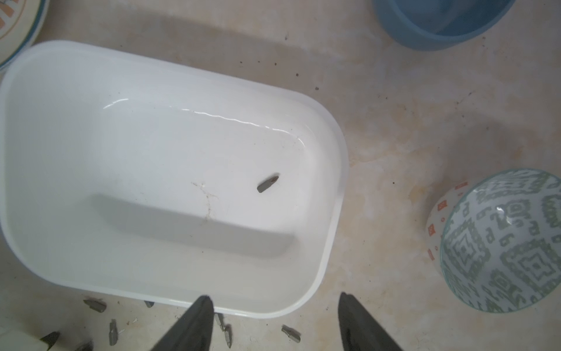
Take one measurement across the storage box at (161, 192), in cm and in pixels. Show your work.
Actual span ~ 16.7 cm
Edge pixels: (141, 299), (186, 66)
Span in pixels = sqrt((186 - 141)**2 + (299 - 66)**2) = 237 px
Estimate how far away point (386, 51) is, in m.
0.19
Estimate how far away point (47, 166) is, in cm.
15.0
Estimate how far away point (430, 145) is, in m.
0.21
